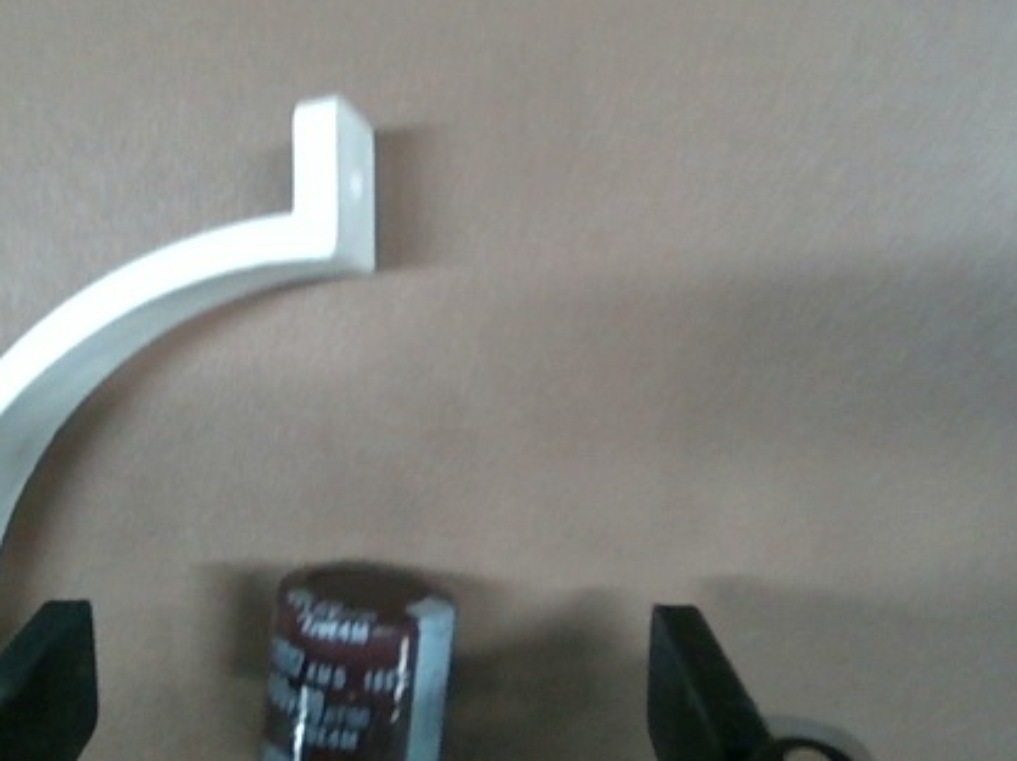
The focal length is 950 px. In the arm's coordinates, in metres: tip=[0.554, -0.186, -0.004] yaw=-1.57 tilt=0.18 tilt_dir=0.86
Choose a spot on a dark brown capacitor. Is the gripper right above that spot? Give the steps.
Dark brown capacitor: at (351, 716)
Where the gripper would land: (371, 656)
Error right in the picture ≈ 0.002 m
Error up in the picture ≈ -0.001 m
Picture right, in the arm's axes = (cos(yaw), sin(yaw)) = (cos(-1.57), sin(-1.57)) = (0.001, -1.000)
Picture up, in the arm's axes = (-sin(yaw), cos(yaw)) = (1.000, 0.001)
Move = error right × picture right + error up × picture up = 0.002 × (0.001, -1.000) + (-0.001) × (1.000, 0.001) = (-0.001, -0.002) m
New position = tip + move = (0.554, -0.186) + (-0.001, -0.002) = (0.553, -0.188) m
Distance to move = √((-0.001)² + (-0.002)²) = 0.002 m
Lined up (within 0.02 m)? 0.002 < 0.02, so yes
